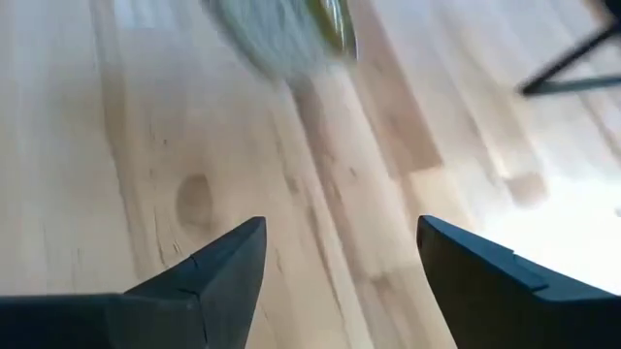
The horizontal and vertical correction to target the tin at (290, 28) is 0.029 metres left and 0.074 metres up.
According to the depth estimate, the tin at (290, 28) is 0.210 metres from the camera.
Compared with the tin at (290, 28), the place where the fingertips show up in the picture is lower.
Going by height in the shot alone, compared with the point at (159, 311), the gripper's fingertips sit higher.
